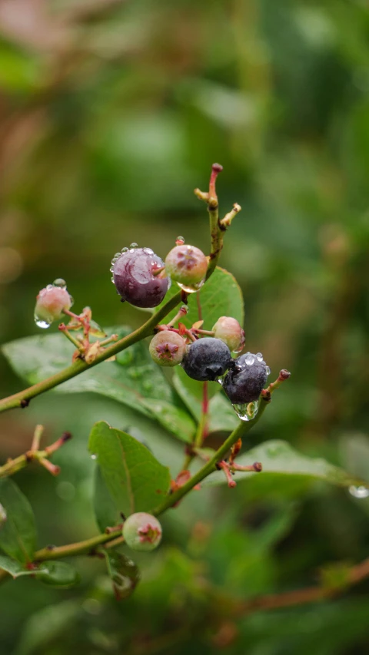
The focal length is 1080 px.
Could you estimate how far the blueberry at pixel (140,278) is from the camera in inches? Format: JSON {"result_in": 9.1}
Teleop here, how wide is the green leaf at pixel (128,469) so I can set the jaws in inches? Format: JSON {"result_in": 0.5}
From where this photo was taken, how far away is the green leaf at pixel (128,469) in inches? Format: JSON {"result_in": 10.4}
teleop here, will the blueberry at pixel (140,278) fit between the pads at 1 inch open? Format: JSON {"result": true}
